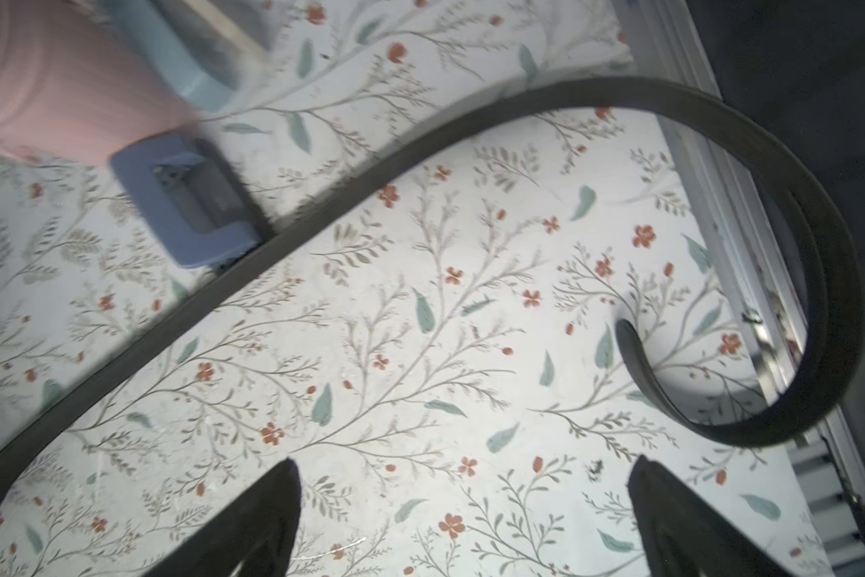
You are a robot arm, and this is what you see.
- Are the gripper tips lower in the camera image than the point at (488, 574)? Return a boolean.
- False
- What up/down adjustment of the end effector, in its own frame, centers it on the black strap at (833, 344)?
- Down 4.9 centimeters
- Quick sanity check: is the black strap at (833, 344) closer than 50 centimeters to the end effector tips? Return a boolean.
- True
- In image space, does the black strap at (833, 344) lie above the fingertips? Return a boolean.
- True
